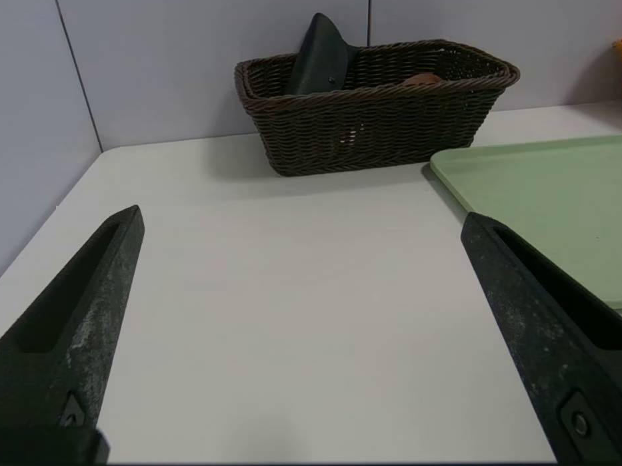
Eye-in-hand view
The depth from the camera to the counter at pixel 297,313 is 30.9 cm.
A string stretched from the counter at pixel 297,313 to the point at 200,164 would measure 31.2 cm.
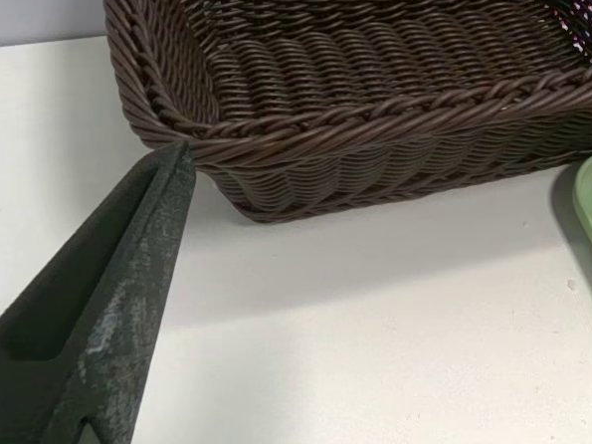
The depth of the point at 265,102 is 36.1 cm.
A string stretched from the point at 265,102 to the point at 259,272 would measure 10.2 cm.
